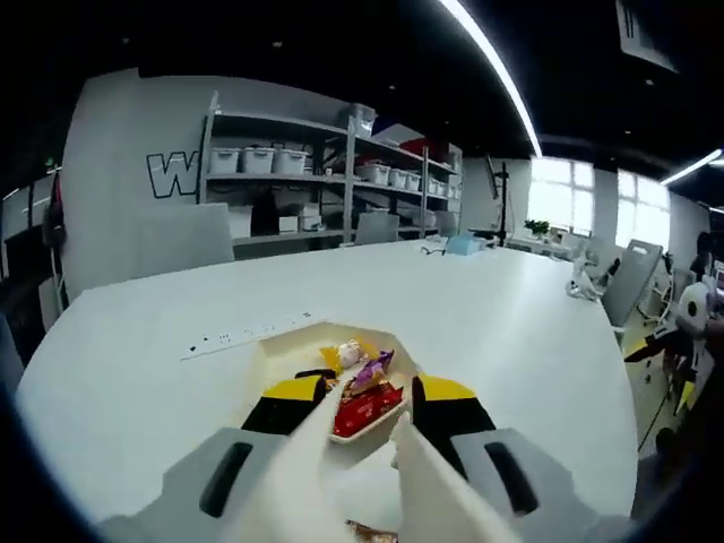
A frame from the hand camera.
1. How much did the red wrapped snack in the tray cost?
I can't tell from the photo what it cost.
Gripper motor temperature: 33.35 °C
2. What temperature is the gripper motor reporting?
The gripper motor is reporting 33.35 °C.
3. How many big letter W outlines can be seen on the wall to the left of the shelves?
There is one W outline there.
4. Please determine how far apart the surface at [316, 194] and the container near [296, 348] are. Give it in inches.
around 106.7in
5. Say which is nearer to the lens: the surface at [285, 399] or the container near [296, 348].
the surface at [285, 399]
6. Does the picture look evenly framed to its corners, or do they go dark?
The corners go dark
